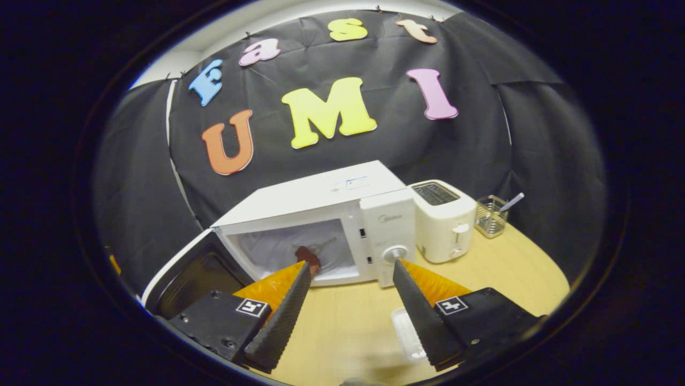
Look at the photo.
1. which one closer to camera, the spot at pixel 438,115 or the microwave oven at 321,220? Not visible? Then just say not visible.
microwave oven at 321,220
